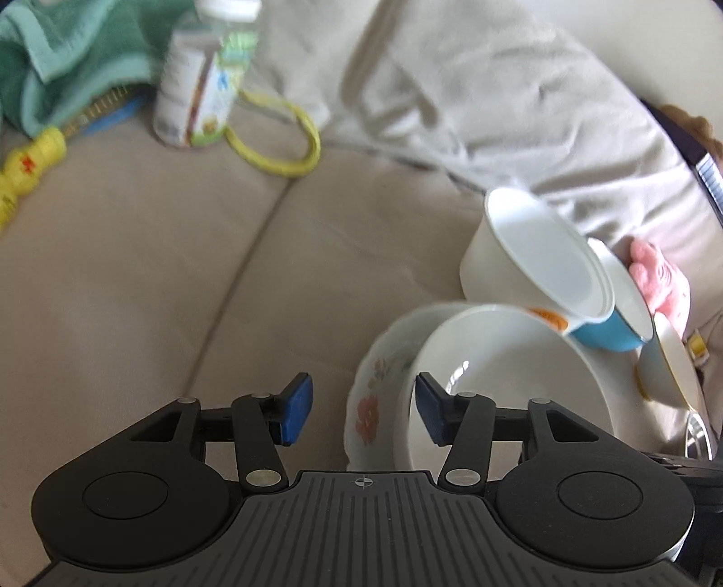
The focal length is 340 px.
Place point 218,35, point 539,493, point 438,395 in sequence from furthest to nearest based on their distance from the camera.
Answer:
point 218,35, point 438,395, point 539,493

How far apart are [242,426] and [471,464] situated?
0.06 meters

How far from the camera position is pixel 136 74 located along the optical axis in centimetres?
21.0

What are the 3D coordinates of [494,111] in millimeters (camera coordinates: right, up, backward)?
(181, 256, -387)

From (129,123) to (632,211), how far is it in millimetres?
743

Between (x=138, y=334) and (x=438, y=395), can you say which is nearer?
(x=438, y=395)

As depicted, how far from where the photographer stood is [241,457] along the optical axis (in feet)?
0.22

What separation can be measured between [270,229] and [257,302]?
0.08m

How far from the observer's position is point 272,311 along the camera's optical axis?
8.94 inches

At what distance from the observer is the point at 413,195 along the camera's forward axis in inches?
14.07

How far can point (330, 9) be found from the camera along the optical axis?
313 mm

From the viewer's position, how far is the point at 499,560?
0.125ft

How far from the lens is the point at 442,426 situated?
0.10 m

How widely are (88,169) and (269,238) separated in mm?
190

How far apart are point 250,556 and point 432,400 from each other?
0.264ft

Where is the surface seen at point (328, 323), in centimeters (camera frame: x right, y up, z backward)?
(-2.3, -1.8, -23.4)

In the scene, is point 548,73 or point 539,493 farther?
point 548,73

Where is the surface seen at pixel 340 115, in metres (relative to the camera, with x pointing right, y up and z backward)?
(-0.032, 0.263, -0.435)

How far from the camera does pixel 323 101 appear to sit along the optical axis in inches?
16.70

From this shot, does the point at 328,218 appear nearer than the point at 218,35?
No

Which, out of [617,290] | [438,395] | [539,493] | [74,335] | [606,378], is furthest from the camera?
[617,290]

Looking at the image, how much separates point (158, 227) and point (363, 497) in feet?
0.81

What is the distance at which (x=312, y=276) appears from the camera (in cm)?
25.7
